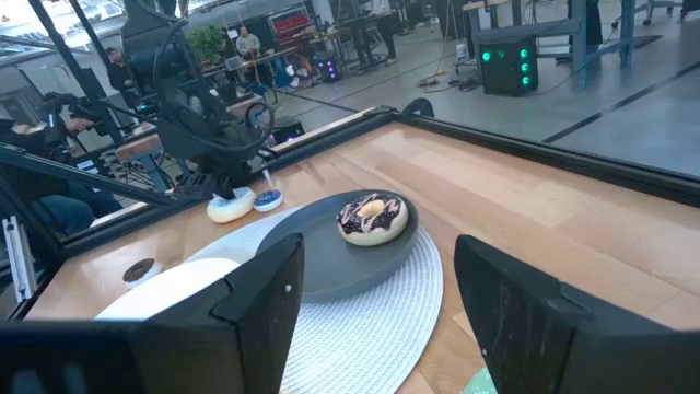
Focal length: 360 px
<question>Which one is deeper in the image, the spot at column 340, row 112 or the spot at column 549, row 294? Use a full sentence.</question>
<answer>Between the spot at column 549, row 294 and the spot at column 340, row 112, the greater distance from the camera belongs to the spot at column 340, row 112.</answer>
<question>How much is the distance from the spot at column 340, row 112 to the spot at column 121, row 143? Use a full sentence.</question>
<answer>The distance from the spot at column 340, row 112 to the spot at column 121, row 143 is 2.028 meters.</answer>
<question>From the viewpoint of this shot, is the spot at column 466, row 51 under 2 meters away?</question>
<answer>nope</answer>
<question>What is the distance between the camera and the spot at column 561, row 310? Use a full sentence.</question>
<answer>The spot at column 561, row 310 lies at roughly 0.063 meters from the camera.</answer>
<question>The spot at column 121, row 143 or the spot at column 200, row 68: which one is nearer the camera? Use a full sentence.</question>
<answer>Between the spot at column 121, row 143 and the spot at column 200, row 68, the one closer to the camera is the spot at column 200, row 68.</answer>
